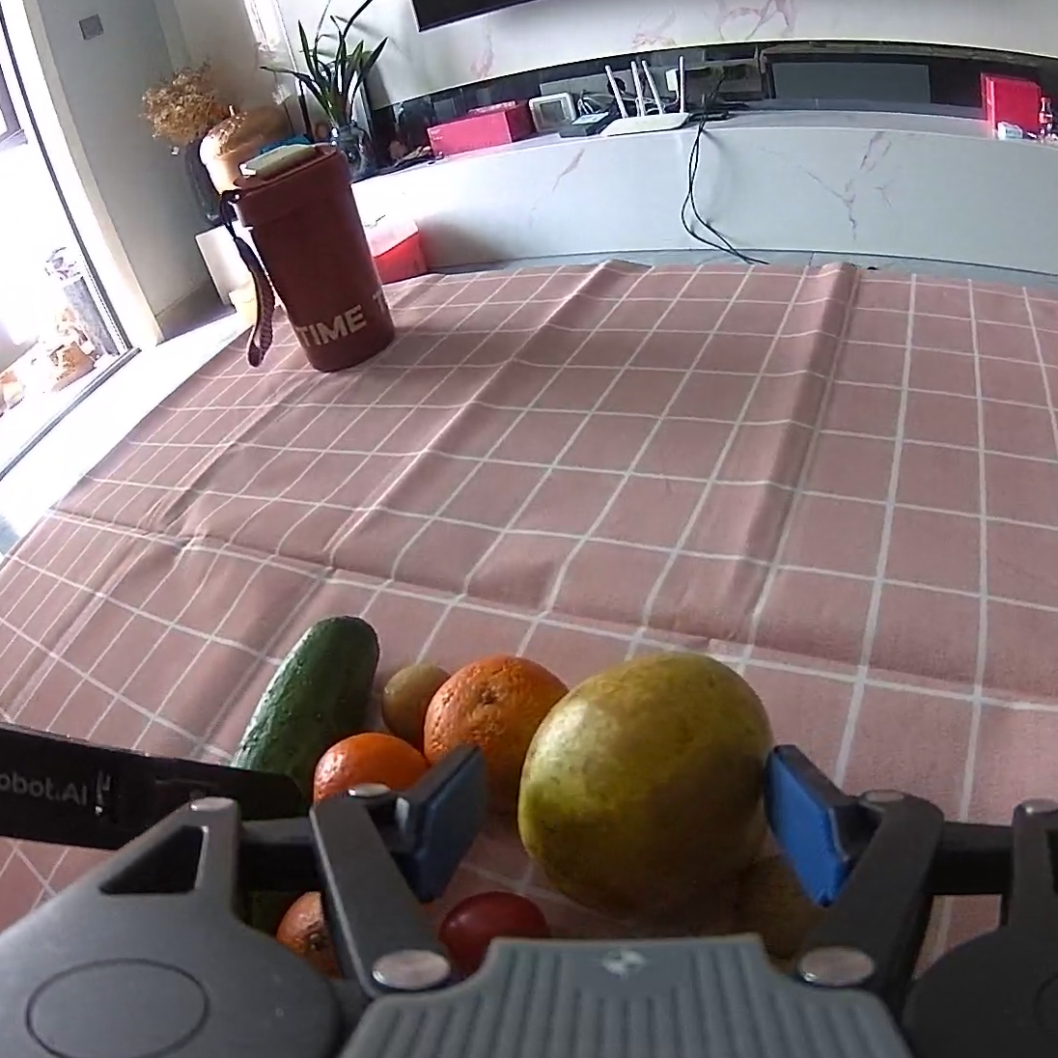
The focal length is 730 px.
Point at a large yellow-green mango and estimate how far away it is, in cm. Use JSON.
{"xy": [647, 786], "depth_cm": 14.8}
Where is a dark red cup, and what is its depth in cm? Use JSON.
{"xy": [318, 257], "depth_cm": 41.6}
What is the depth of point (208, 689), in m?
0.270
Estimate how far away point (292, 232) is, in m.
0.397
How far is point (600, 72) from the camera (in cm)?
153.2
